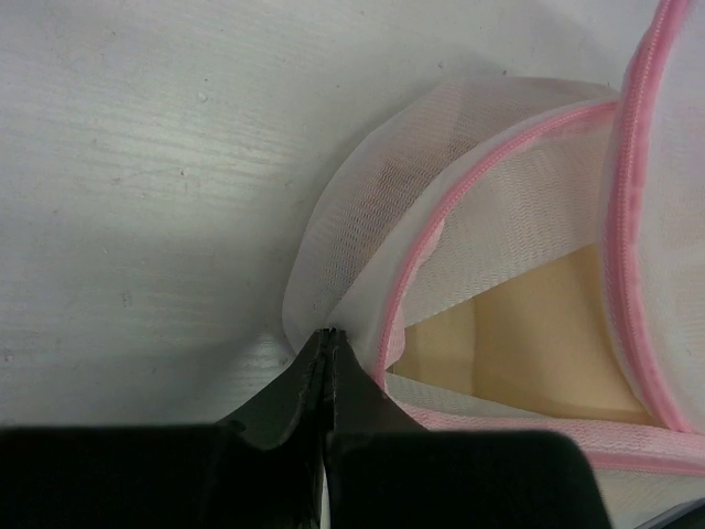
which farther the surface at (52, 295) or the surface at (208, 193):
surface at (208, 193)
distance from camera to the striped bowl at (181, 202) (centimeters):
No striped bowl visible
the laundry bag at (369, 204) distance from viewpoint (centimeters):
14.0
